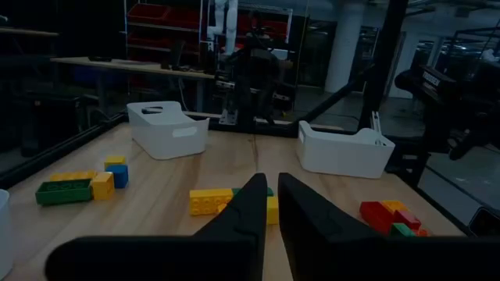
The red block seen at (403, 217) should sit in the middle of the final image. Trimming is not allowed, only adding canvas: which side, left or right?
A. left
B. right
B. right
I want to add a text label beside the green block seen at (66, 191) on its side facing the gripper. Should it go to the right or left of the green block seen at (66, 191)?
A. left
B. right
B. right
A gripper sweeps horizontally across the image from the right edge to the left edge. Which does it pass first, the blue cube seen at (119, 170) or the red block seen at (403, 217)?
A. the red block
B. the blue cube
A. the red block
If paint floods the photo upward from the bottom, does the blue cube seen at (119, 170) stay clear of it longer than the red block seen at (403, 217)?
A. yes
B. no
A. yes
